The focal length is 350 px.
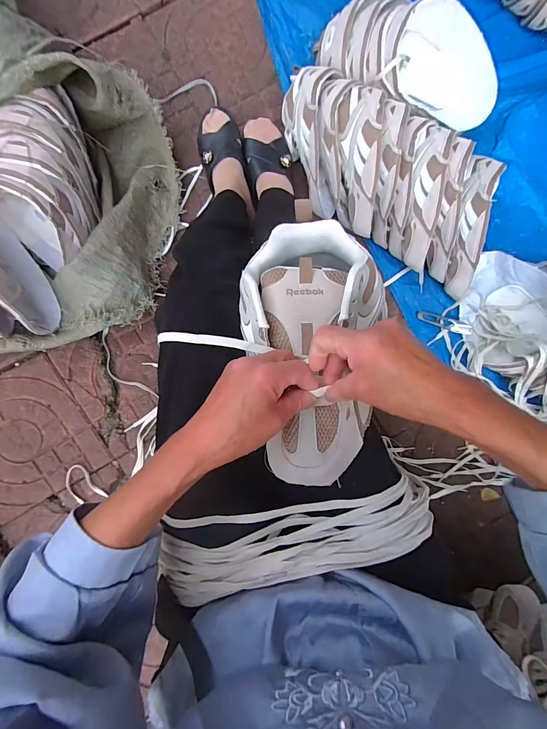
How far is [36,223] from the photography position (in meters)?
0.633

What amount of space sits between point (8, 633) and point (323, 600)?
23.6cm

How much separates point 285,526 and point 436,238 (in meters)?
0.570

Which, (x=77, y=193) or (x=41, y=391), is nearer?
(x=77, y=193)

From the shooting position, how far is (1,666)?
8.19 inches

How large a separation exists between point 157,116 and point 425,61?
0.498 m

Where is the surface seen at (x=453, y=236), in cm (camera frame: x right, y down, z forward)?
(32.1, -22.8, 62.4)

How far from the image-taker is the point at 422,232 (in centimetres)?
61.4

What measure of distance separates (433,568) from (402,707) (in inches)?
24.30

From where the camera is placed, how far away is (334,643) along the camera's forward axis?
30.0cm

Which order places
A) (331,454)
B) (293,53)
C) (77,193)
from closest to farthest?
(331,454), (77,193), (293,53)

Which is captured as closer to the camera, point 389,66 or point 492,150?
point 389,66

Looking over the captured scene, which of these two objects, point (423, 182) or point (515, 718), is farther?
point (423, 182)

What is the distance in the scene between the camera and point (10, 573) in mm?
249

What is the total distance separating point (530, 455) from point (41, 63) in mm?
763

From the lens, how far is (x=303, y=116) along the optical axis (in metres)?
0.599

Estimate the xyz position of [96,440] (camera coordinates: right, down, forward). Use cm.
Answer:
(-35.4, 15.3, 70.1)

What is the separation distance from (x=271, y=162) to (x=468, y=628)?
0.716 meters

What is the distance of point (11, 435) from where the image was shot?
676mm

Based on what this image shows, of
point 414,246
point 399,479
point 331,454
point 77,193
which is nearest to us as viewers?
point 331,454

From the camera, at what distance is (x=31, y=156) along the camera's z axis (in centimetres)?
50.9

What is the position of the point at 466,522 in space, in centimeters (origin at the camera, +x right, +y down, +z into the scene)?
(38.8, 31.8, 70.2)

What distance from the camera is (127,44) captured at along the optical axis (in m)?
0.711
